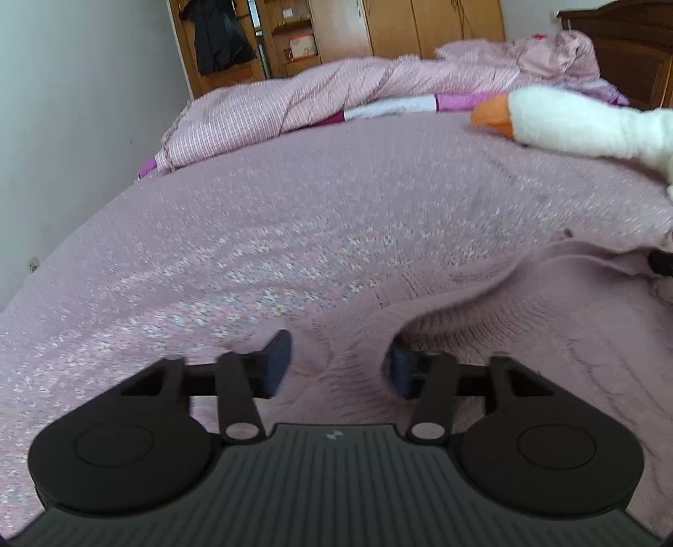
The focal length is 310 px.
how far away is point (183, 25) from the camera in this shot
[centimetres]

From where the picture was taken, point (183, 25) is about 224.3cm away.

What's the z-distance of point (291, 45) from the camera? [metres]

Measured from the camera, point (291, 45) is 2.216m away.

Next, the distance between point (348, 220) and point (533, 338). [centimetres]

The vector from point (348, 220) to point (533, 338) has a length of 23.5cm.

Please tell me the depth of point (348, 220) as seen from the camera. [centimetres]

From the viewpoint of this photo, point (348, 220) is 34.6cm away.

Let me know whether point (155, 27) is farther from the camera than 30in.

yes

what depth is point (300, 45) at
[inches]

The range from the camera to point (300, 45) is 86.3in.

